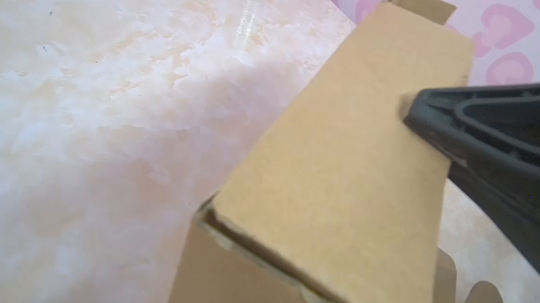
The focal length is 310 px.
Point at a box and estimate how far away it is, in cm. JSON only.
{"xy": [284, 224], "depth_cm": 6.8}
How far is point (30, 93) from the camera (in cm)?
23.2
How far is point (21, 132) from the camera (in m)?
0.214
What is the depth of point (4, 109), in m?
0.217
